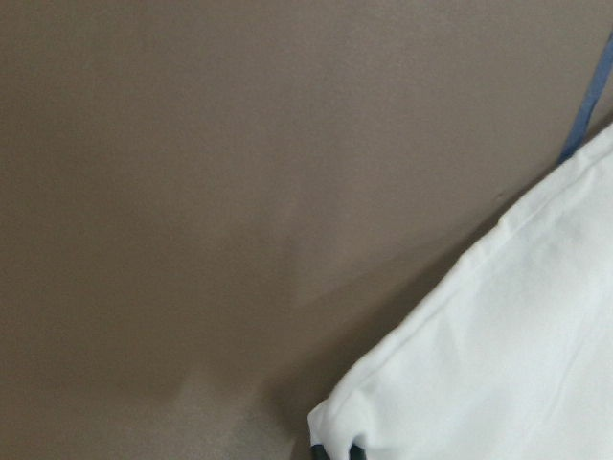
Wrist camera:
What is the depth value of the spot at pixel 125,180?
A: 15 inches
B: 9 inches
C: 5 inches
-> C: 5 inches
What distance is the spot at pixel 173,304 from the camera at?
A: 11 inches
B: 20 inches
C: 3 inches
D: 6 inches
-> D: 6 inches
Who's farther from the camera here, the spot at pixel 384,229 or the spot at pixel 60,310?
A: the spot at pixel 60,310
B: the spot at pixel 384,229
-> B: the spot at pixel 384,229
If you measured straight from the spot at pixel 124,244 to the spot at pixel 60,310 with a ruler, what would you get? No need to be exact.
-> 1 inch
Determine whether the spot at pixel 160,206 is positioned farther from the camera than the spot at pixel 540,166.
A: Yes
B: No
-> B: No
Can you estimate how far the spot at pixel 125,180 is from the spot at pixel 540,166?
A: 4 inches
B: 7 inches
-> B: 7 inches
